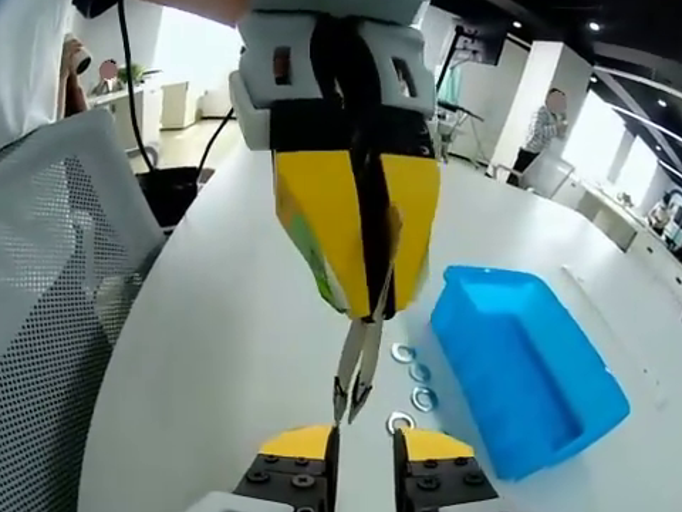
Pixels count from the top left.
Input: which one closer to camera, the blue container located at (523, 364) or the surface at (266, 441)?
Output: The closer one is the surface at (266, 441).
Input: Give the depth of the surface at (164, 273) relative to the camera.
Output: I'd estimate 23.3 cm.
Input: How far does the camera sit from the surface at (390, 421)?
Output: Close to 16.3 cm.
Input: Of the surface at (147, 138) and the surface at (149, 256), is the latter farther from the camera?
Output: nope
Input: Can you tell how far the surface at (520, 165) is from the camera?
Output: Its depth is about 246.3 cm.
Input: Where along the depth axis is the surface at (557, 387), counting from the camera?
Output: I'd estimate 19.5 cm.
